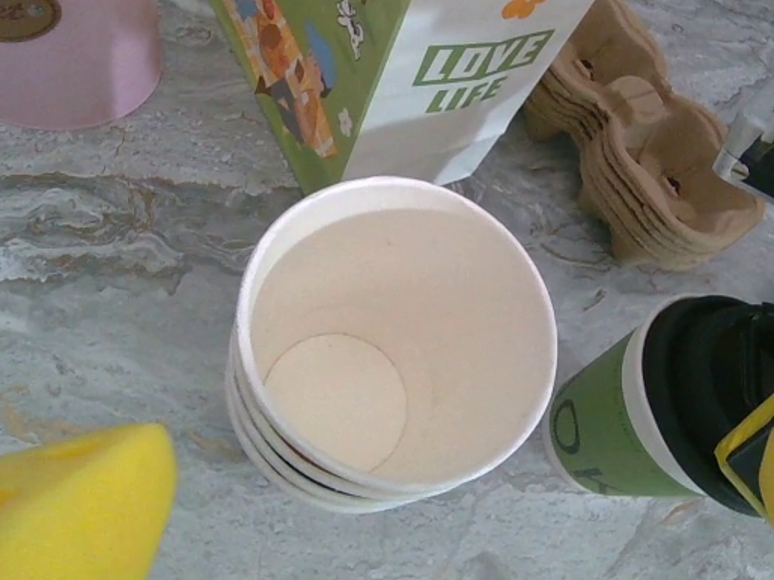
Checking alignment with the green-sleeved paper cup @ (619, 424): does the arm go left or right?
right
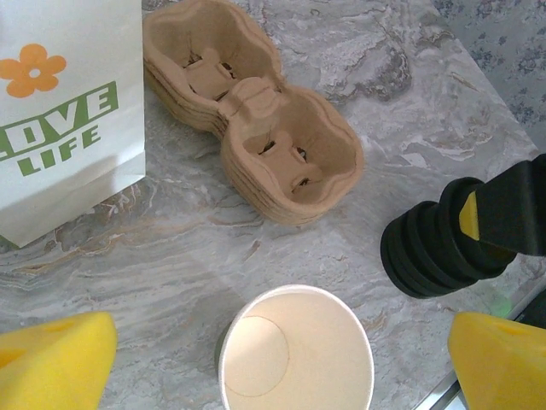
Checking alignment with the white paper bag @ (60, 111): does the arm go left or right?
left
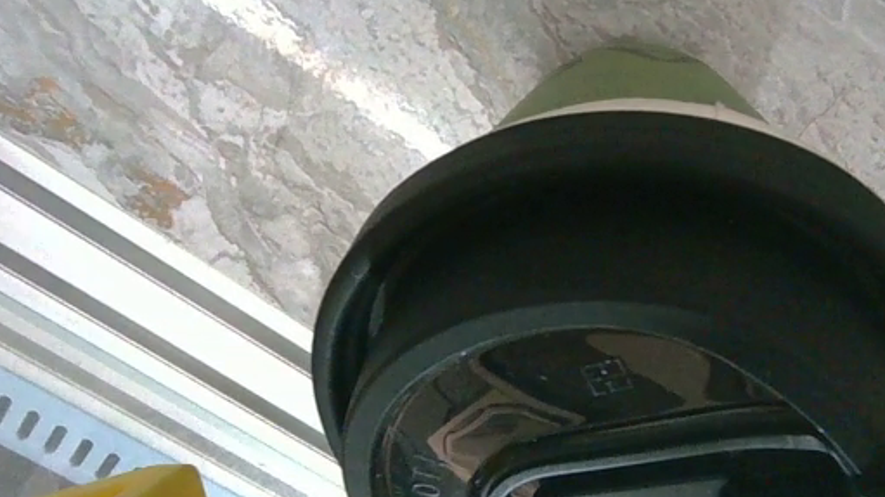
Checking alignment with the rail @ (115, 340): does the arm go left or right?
left
